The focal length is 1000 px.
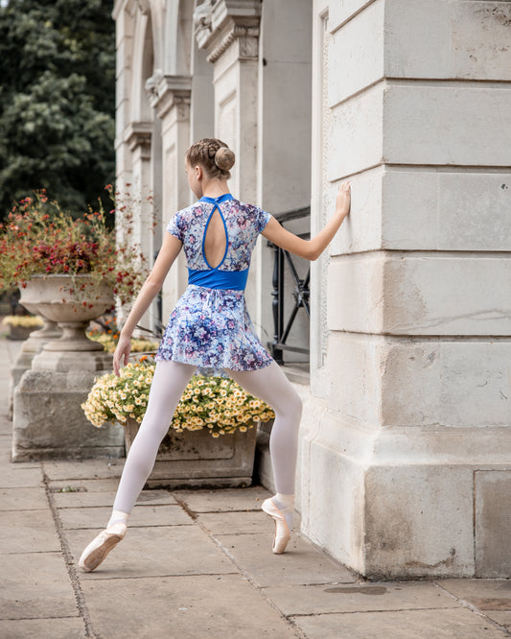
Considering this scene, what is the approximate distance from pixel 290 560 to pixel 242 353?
1031 millimetres

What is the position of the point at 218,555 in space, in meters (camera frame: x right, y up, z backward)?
(-0.18, -1.14, -4.82)

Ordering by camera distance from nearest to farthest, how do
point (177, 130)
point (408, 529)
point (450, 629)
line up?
point (450, 629) < point (408, 529) < point (177, 130)

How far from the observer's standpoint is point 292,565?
15.2ft

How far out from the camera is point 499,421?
4.51 m

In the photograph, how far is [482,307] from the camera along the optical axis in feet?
14.7

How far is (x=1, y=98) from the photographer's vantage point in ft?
95.1

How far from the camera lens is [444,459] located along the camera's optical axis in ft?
14.5

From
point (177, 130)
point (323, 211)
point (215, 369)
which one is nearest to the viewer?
point (323, 211)

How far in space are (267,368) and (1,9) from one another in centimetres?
2710

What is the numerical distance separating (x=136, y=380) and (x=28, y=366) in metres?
3.86

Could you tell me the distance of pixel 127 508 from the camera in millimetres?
4531

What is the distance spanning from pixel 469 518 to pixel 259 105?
13.8 ft

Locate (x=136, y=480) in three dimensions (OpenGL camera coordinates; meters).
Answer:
(-0.54, -0.73, -4.52)

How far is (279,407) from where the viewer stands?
4703 mm

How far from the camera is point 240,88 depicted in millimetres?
7766

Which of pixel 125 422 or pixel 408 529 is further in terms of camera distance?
pixel 125 422

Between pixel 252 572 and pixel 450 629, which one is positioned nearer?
pixel 450 629

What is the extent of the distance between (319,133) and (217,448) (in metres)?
2.13

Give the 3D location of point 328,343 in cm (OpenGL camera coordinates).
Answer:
(38, -12, -515)

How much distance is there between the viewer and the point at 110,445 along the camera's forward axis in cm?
781

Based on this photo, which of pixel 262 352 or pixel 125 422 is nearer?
pixel 262 352

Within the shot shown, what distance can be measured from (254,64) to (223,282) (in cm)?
360
